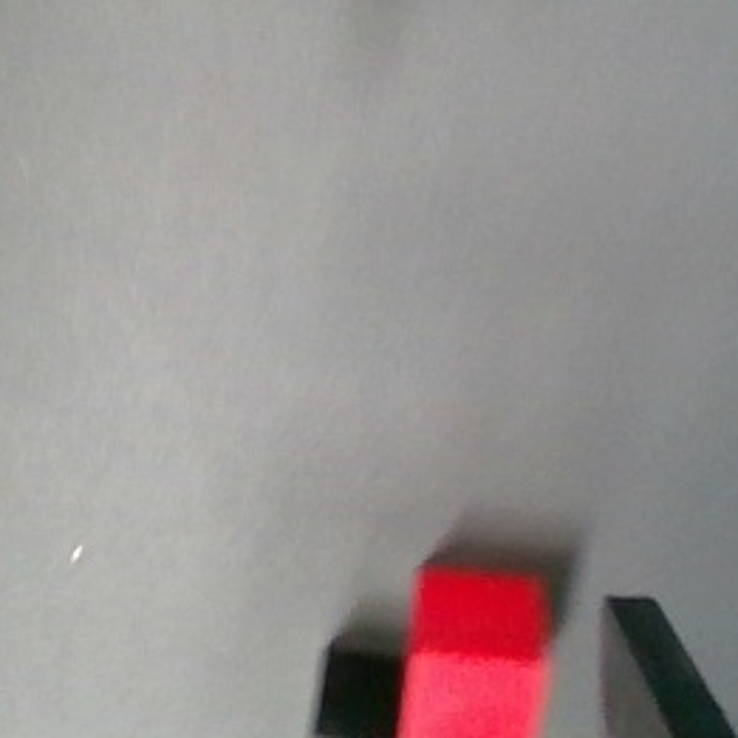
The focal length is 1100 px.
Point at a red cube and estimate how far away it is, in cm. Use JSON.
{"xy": [476, 660], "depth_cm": 29.3}
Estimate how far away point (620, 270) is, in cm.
28.2
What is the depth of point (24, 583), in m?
0.34
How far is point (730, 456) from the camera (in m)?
0.30
